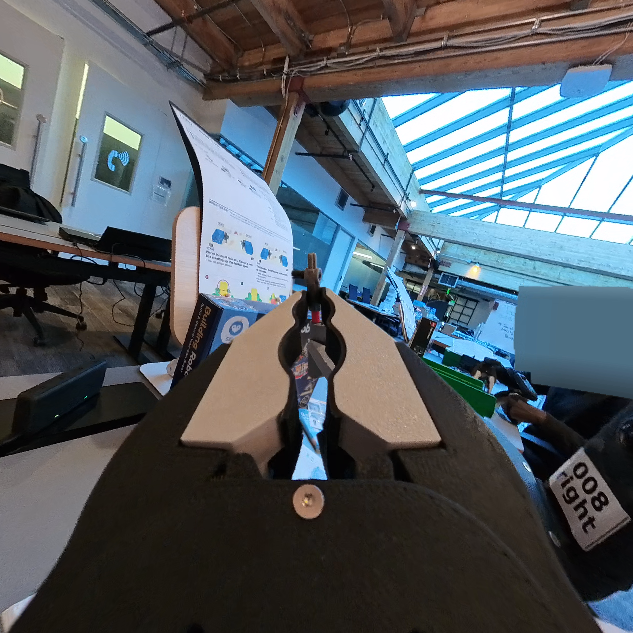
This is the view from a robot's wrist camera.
farther from camera (the spot at pixel (233, 91) vs the spot at pixel (386, 127)) ... spot at pixel (386, 127)
farther from camera (the spot at pixel (63, 56) vs the spot at pixel (347, 350)) ... spot at pixel (63, 56)
farther from camera (the spot at pixel (164, 90) vs the spot at pixel (450, 133)) ... spot at pixel (450, 133)
Euclidean the spot at pixel (214, 408)–the spot at pixel (63, 56) (feet) ... 15.7
the spot at pixel (450, 133) distance from the spot at pixel (233, 91) (feet) ... 12.7
the spot at pixel (386, 127) to the spot at pixel (347, 350) dist (feet) ... 19.3
